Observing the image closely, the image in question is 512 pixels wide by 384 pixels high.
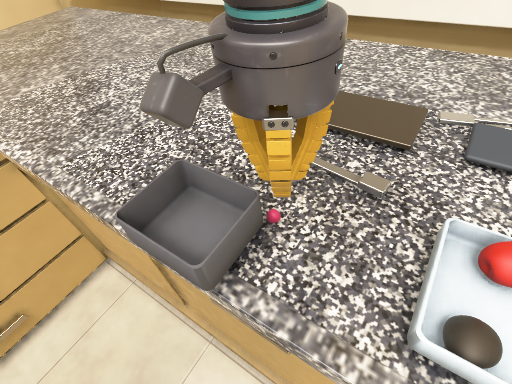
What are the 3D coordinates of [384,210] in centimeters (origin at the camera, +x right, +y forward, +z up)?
(16.0, 34.9, -2.3)

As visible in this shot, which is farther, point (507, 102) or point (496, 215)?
point (507, 102)

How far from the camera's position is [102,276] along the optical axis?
1.358m

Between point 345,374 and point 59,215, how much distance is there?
4.068ft

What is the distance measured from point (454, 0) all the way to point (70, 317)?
169.4 cm

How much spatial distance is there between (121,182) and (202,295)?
45.4cm

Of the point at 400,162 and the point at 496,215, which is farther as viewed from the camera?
the point at 400,162

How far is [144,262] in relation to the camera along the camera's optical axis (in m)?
0.983

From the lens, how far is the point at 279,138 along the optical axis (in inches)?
7.52

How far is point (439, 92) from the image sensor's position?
0.512 meters

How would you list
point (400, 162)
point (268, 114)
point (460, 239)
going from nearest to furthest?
1. point (268, 114)
2. point (460, 239)
3. point (400, 162)

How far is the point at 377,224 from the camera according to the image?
1.102 ft

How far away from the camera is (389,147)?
1.397 feet

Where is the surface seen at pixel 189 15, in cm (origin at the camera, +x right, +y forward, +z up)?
(-25.8, 108.7, 68.6)

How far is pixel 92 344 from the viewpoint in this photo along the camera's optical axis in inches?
45.28

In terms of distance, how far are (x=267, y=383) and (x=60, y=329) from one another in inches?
35.89

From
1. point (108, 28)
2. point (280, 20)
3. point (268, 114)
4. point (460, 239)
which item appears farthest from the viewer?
point (108, 28)

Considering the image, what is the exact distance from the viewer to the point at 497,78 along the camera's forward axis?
0.524 m

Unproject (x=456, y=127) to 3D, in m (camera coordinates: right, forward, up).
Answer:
(0.316, 0.441, 0.102)

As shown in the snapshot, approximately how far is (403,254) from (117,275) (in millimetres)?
1379

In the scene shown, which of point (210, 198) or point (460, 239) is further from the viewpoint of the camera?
point (210, 198)

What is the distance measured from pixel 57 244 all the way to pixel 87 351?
0.452m

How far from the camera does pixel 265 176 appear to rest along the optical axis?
28.0cm
